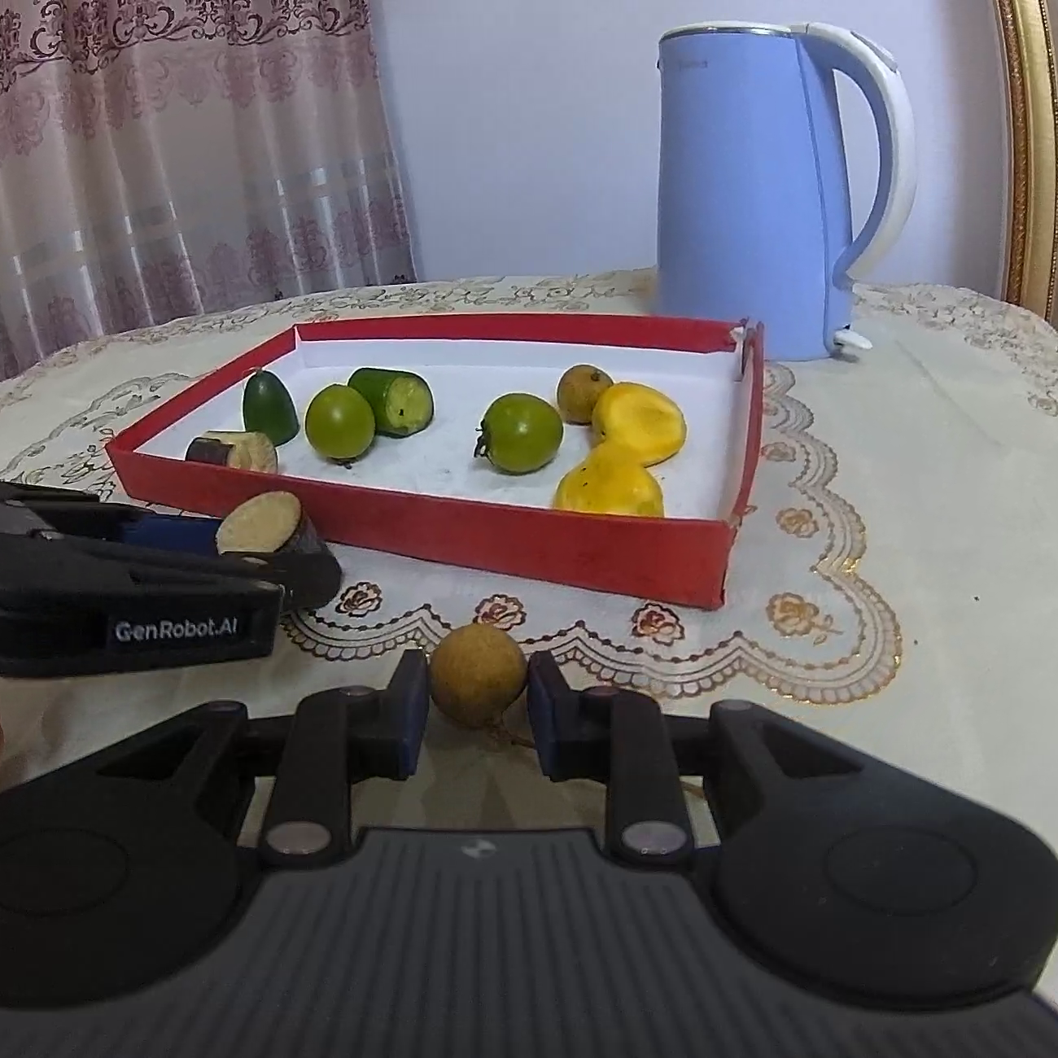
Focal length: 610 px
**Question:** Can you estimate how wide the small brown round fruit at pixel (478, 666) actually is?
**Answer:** 2.2 centimeters.

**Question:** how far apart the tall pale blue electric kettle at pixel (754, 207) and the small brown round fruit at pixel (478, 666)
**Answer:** 33.8 centimeters.

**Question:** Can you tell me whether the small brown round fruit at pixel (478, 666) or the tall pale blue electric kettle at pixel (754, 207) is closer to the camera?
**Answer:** The small brown round fruit.

